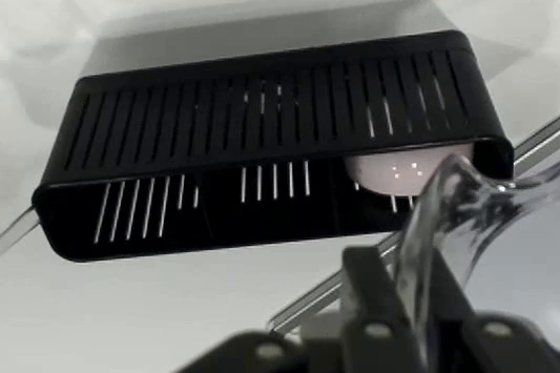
Query: Could a parallel gripper set to 7 centimeters close around the black holder at [204, 148]?
(1) Yes
(2) No
Result: (2)
Query: How long is the black holder at [204, 148] in reality?
(1) 48 centimeters
(2) 24 centimeters
Result: (2)
Query: Where along the depth axis is the black holder at [204, 148], counting from the camera?
(1) 28 centimeters
(2) 41 centimeters
(3) 59 centimeters
(4) 19 centimeters
Result: (2)
